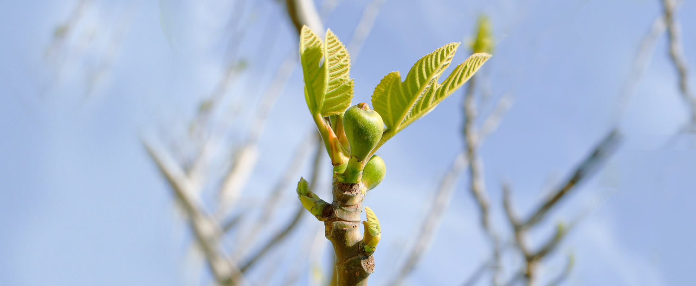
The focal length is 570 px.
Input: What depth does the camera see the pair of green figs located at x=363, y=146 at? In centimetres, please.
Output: Maybe 17 cm.
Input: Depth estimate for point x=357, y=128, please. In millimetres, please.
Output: It's roughly 169 mm from the lens.
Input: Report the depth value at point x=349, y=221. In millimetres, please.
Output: Its depth is about 183 mm.
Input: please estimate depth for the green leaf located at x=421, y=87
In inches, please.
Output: About 7 in from the camera.
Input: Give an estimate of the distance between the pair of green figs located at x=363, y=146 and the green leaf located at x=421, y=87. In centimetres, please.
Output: About 3 cm.
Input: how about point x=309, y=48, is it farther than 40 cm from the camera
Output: No.
